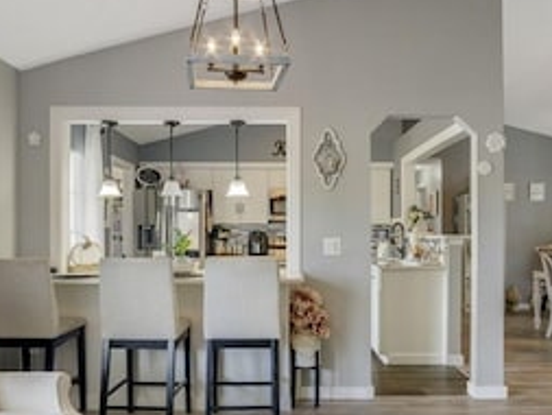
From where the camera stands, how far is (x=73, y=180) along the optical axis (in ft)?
21.1

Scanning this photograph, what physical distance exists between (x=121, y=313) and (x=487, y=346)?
2679 millimetres

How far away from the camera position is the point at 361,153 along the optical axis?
455 centimetres

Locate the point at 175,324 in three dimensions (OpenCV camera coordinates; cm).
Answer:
(-60, 71, 362)

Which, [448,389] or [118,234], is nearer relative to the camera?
[448,389]

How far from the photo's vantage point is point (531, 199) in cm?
973

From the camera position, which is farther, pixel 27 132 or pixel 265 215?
pixel 265 215

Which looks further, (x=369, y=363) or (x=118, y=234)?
(x=118, y=234)

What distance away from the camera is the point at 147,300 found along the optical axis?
11.8ft

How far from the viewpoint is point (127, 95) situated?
15.3 feet

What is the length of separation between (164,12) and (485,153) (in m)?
2.54

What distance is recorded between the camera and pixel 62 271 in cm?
468

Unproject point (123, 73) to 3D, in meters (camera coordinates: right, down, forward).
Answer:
(-1.16, -1.01, 4.67)

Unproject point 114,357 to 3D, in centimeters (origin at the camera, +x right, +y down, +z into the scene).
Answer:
(-115, 107, 425)

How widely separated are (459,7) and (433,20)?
0.22 meters

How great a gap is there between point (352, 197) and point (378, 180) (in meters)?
4.41

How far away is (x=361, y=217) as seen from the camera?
14.9 ft

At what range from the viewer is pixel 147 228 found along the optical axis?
8724 millimetres

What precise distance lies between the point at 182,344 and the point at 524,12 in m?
4.31

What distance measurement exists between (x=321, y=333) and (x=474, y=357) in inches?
48.0

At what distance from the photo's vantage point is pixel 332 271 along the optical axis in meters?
4.53
